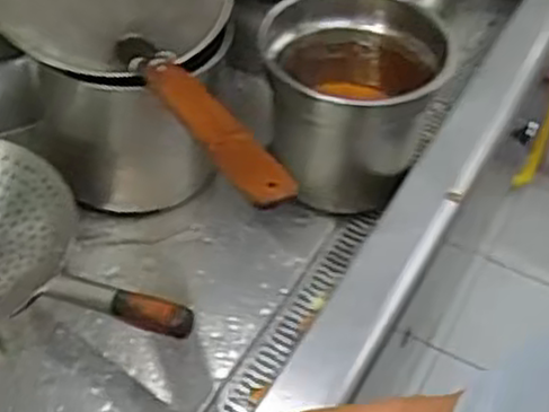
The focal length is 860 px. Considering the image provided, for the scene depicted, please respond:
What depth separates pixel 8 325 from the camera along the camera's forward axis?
36.75 inches

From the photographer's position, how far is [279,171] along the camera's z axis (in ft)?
2.346

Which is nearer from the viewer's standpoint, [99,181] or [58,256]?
[58,256]

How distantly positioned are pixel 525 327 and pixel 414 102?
1068 mm

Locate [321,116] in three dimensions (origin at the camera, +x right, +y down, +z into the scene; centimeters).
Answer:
(5.3, -9.9, 95.7)

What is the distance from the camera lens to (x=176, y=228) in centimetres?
105.0

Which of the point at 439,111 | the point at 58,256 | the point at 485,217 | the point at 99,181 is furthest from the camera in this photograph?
the point at 485,217

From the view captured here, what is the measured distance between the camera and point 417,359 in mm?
1717

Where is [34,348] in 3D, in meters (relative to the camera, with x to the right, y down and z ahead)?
(-0.261, 0.154, 0.942)

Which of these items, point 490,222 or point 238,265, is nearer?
point 238,265

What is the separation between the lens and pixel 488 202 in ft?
6.088

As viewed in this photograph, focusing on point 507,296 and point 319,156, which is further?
point 507,296

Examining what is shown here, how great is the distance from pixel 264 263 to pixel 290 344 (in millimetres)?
104

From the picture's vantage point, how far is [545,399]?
6.134ft

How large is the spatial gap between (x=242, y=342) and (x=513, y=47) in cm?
61.2

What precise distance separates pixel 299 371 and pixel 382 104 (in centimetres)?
29.9

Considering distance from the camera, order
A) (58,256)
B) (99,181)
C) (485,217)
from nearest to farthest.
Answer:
(58,256)
(99,181)
(485,217)

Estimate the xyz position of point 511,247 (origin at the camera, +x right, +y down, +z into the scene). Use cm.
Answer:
(51.4, 9.0, 187.1)

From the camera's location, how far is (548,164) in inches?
77.76

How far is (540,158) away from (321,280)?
109.0cm

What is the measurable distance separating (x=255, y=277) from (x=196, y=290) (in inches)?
2.75

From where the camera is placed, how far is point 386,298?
0.980 meters

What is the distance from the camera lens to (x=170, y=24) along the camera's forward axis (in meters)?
1.034
